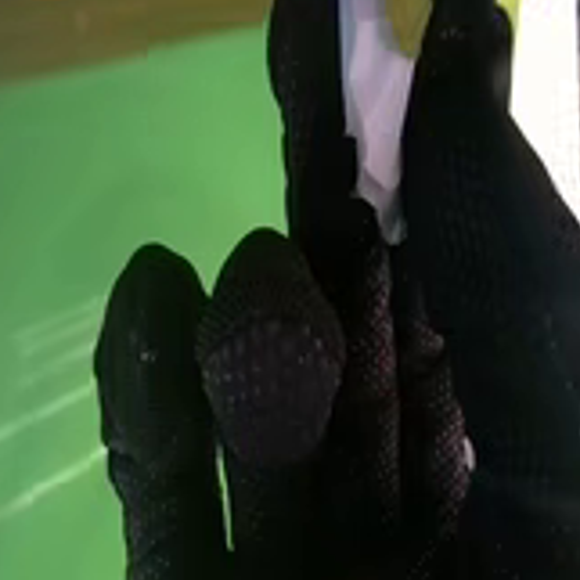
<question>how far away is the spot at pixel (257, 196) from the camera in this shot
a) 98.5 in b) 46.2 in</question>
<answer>b</answer>
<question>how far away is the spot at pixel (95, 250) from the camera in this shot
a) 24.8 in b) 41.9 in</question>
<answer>b</answer>
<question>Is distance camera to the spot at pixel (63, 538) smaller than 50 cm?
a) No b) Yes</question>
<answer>a</answer>
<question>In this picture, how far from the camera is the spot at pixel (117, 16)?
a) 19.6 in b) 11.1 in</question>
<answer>b</answer>
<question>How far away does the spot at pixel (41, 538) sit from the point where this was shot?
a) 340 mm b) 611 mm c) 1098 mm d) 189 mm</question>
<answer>c</answer>
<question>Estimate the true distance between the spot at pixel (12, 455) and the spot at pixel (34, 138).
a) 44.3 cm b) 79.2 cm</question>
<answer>a</answer>
